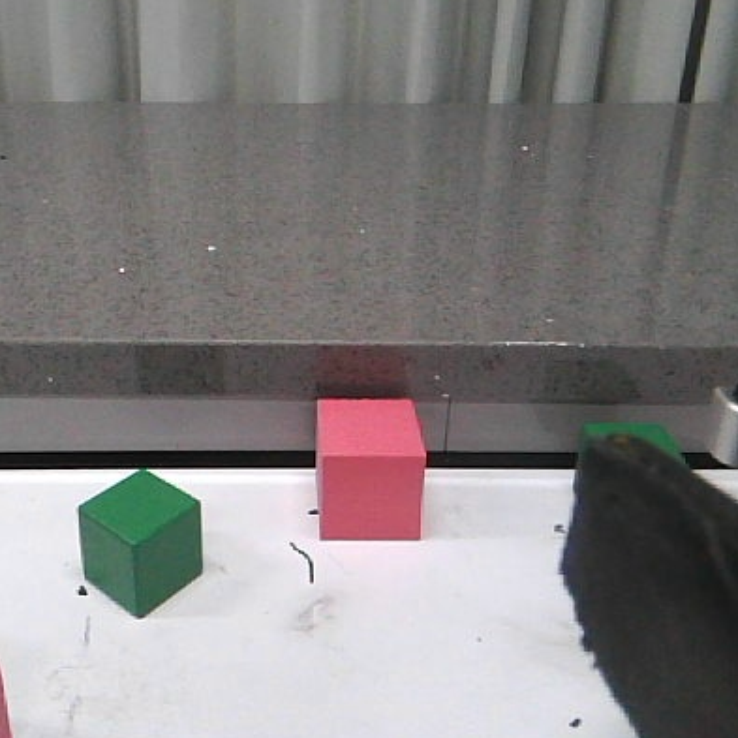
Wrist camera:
Q1. If a tape measure were stretched from the green cube at (141, 528) to the red cube at (370, 459), which way would it unroll in the image, left or right?
A: right
B: left
A1. A: right

Q2. Which way, right or left, should the view swing so the shot moves off the green cube at (141, 528) and onto the red cube at (370, 459)?
A: left
B: right
A2. B: right

